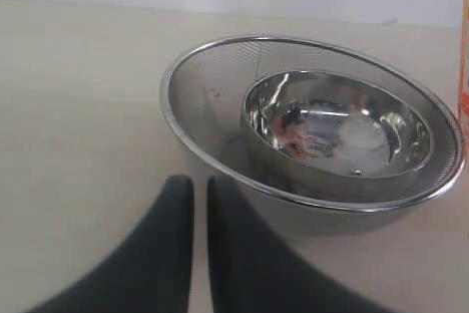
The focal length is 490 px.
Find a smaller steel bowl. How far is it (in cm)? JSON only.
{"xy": [331, 134], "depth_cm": 31.7}
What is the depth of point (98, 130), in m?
0.434
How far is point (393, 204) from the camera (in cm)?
23.2
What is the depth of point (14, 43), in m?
0.552
